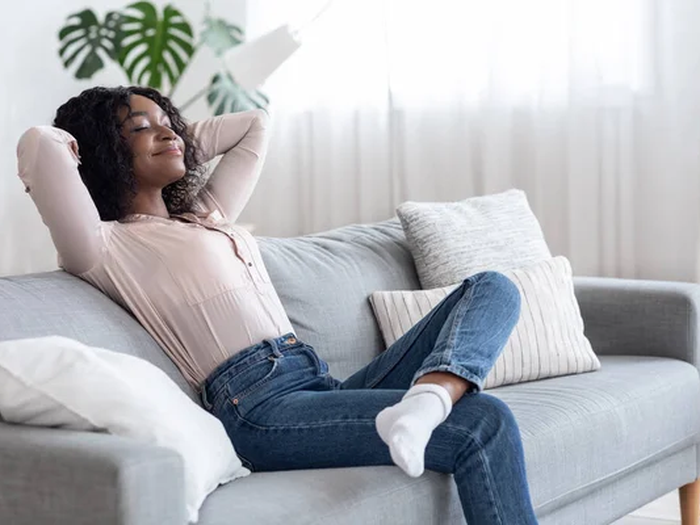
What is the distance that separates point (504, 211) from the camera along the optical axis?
3.08 m

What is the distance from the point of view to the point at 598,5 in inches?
156

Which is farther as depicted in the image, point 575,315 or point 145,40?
point 145,40

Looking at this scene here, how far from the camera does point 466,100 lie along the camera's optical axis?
4.20 meters

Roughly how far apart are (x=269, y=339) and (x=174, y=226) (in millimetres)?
302

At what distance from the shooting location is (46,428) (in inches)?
67.8

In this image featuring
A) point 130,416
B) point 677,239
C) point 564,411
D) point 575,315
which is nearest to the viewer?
point 130,416

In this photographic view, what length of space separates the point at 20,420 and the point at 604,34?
2.77 m

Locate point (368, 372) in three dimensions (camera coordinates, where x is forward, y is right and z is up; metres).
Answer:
(2.31, 0.04, -0.21)

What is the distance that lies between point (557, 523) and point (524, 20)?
2.20 meters

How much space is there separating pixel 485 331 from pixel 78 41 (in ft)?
9.30

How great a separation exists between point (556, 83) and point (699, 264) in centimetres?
78

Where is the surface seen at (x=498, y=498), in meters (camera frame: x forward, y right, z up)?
(1.91, 0.24, -0.38)

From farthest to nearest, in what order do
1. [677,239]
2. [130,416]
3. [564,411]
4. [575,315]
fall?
1. [677,239]
2. [575,315]
3. [564,411]
4. [130,416]

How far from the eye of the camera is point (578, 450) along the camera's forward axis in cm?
237

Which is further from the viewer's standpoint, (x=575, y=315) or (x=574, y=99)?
(x=574, y=99)

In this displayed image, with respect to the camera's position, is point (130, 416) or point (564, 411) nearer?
point (130, 416)

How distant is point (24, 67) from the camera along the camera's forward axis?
4617 mm

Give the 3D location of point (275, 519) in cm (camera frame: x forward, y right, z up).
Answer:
(173, -11, -37)

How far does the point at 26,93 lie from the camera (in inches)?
183

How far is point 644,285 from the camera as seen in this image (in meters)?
3.03

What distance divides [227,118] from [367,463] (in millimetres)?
1065

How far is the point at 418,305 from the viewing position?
276 cm
